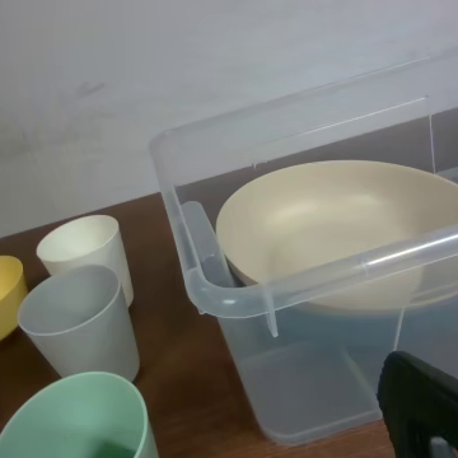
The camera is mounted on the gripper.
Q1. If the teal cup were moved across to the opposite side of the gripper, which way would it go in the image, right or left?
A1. Right.

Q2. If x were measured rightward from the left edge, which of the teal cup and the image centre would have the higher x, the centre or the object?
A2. The centre.

